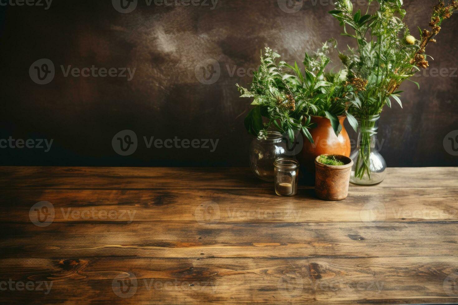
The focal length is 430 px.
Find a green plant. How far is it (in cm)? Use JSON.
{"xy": [295, 94], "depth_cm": 124.9}
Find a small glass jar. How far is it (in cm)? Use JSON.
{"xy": [266, 154], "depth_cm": 131.2}
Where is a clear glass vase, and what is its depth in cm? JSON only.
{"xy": [367, 154], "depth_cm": 129.4}
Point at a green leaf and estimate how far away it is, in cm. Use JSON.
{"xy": [254, 121], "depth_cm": 131.2}
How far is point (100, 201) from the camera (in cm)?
125.0
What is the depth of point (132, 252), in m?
1.028
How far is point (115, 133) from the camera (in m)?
1.585
